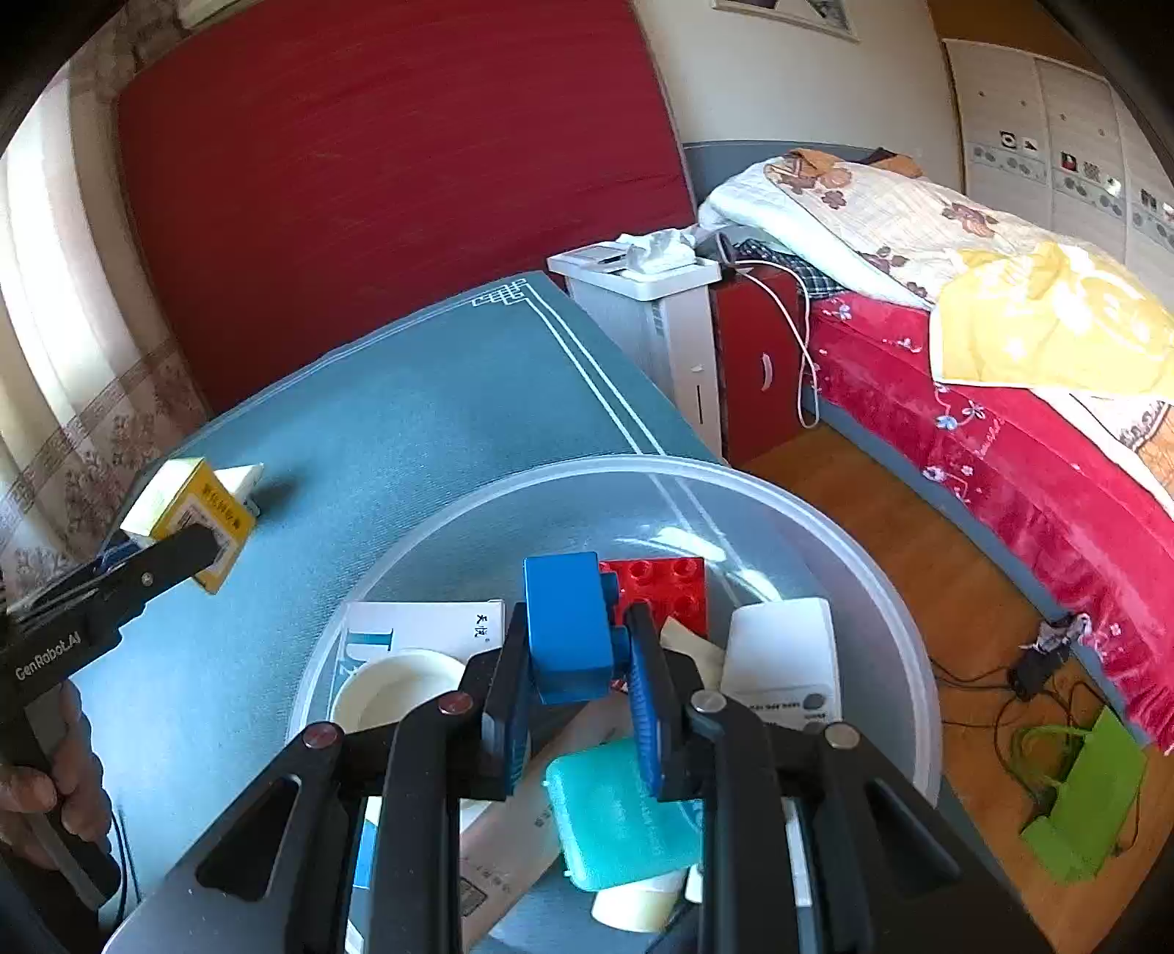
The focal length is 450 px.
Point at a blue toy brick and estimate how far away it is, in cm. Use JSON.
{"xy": [569, 624], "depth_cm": 10.5}
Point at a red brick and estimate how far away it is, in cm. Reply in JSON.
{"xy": [668, 584], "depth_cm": 16.1}
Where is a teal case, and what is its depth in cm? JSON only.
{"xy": [621, 815], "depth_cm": 8.8}
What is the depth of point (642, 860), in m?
0.080
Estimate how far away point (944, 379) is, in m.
0.765
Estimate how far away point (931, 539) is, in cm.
87.8
